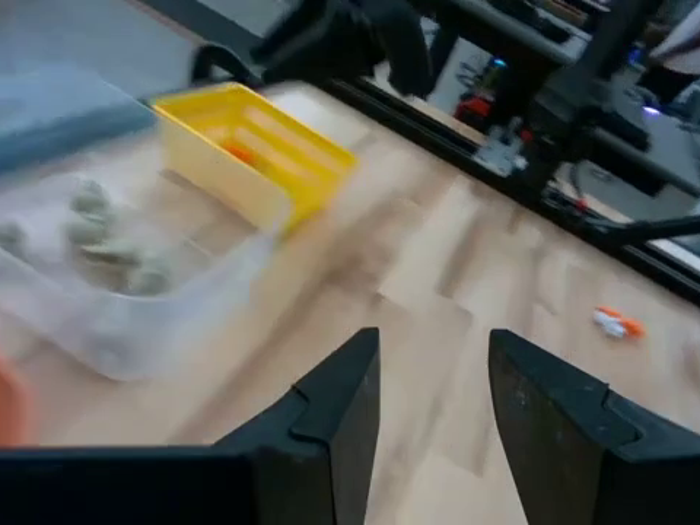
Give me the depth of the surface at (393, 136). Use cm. 65.8
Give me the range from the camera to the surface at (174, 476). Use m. 0.036
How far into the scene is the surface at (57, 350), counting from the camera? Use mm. 282
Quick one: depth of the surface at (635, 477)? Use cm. 5.0
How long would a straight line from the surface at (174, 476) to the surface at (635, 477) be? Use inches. 1.9
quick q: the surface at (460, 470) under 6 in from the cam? nope
